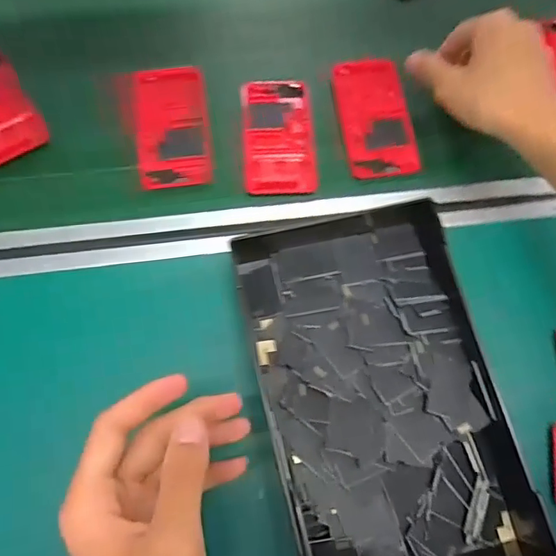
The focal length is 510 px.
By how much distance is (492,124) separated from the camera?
0.39 metres

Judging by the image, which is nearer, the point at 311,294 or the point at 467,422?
the point at 467,422

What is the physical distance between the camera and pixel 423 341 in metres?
0.37

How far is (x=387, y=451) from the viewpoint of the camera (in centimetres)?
34.6

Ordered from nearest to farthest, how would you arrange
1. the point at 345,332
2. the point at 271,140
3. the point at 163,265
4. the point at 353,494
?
the point at 353,494, the point at 345,332, the point at 271,140, the point at 163,265

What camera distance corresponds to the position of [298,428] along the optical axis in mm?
347

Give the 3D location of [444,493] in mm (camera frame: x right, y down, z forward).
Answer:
(114, 148, 349)

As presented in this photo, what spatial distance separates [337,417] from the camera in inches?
13.89

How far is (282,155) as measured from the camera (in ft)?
1.50

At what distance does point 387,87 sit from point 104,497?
42.2 centimetres

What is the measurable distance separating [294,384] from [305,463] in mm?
53

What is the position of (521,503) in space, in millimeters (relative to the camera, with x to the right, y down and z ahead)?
(174, 161, 364)

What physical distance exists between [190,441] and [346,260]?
0.660 feet

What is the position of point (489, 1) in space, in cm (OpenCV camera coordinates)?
(22.8, -29.8, 54.9)

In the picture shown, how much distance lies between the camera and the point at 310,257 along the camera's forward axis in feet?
1.35

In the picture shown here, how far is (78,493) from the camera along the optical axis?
0.829 ft

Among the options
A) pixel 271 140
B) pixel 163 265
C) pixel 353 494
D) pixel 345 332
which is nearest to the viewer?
pixel 353 494

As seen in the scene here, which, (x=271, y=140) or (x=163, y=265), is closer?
(x=271, y=140)

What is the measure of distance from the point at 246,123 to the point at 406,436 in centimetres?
30.6

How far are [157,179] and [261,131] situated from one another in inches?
4.02

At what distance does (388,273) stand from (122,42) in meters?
0.57

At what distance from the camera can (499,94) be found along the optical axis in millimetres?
387

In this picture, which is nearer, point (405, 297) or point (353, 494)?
point (353, 494)
